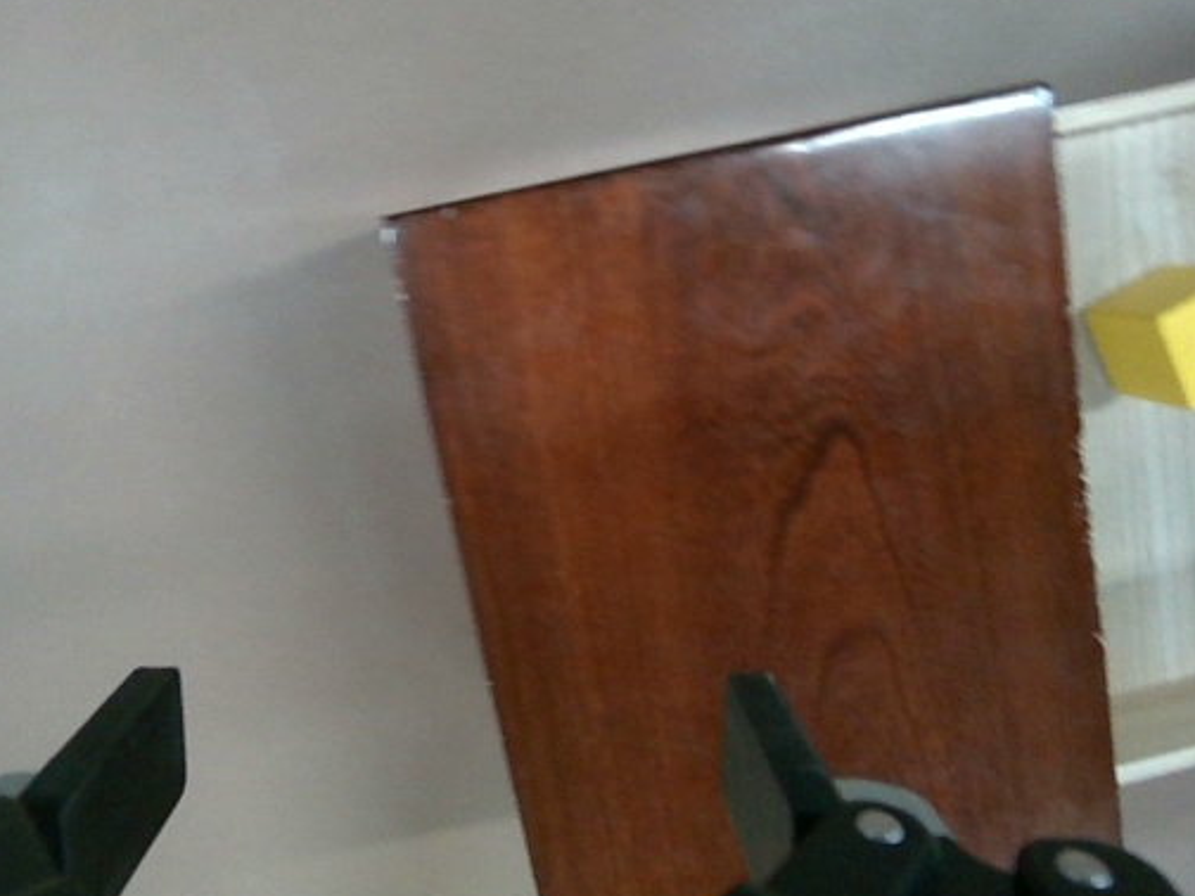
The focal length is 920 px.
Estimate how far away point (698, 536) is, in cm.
37.3
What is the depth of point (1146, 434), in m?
0.479
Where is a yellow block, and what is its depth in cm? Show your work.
Position in the image: (1172, 330)
Edge pixels: (1172, 266), (1172, 406)
Size in pixels = 406 - 266 = 140 px
Physical size ≈ 7.0 cm
Depth = focal length * physical size / size in pixels = 920 * 7.0 / 140 = 46.0 cm
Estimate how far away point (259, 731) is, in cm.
61.1
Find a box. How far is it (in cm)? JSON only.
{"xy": [764, 508], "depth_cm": 37.2}
